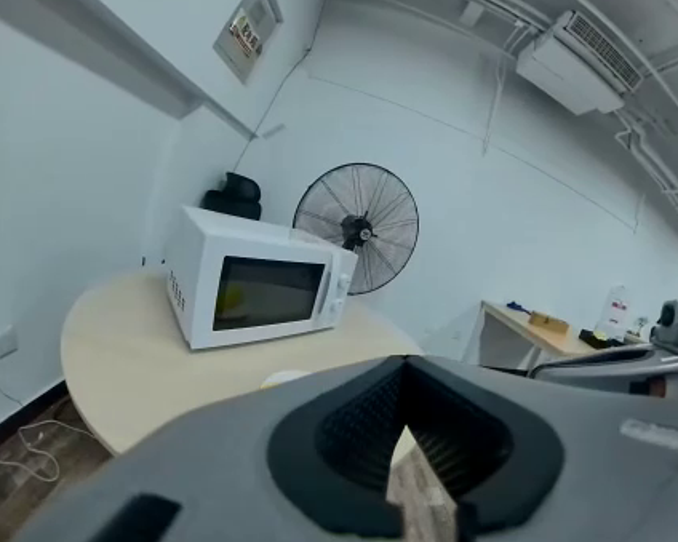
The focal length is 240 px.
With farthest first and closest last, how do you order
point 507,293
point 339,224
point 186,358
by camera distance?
point 507,293, point 339,224, point 186,358

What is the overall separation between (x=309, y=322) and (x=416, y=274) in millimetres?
1459

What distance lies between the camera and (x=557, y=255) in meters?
1.824

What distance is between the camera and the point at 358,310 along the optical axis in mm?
1021

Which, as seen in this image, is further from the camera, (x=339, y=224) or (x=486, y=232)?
(x=486, y=232)

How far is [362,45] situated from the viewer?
5.134 feet

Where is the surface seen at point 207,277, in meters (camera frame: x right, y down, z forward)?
(-0.253, 0.016, 0.459)

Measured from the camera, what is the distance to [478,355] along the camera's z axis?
2.072m

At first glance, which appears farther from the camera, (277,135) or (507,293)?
(507,293)

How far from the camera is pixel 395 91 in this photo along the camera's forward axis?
1643mm

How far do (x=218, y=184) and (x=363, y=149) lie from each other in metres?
1.106

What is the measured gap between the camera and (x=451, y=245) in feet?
6.186

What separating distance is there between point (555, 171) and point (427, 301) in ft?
6.105

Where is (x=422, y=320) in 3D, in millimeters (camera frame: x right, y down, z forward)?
(728, 455, 2051)

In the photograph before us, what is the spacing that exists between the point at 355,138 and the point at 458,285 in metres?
1.535

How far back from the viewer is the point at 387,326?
0.930m

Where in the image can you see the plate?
(290, 378)

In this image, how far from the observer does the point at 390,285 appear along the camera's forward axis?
1.987 m
